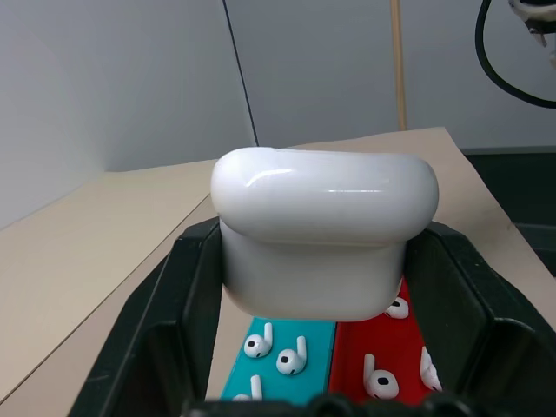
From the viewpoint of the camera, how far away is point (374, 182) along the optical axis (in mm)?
70

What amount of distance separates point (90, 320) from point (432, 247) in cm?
31.4

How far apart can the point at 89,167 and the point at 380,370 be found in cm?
79.6

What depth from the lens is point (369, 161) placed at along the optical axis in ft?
0.244

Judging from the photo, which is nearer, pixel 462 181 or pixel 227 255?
pixel 227 255

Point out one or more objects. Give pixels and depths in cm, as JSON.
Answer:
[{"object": "white case", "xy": [325, 235], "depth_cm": 7.4}]

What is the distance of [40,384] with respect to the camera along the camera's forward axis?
24.4 cm

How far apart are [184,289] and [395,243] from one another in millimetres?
47

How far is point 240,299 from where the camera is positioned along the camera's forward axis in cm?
9.1

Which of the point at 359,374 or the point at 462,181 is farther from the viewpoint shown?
the point at 462,181

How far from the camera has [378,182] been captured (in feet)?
0.231

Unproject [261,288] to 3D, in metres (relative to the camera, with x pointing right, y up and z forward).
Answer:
(-0.004, -0.020, 0.088)

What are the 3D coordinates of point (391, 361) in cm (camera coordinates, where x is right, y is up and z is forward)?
(6.7, -8.9, 19.9)

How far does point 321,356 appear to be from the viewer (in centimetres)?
21.1

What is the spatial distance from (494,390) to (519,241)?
26.7cm

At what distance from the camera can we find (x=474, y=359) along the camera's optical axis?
63 mm

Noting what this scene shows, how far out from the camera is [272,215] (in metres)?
0.072

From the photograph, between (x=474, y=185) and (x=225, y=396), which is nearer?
(x=225, y=396)
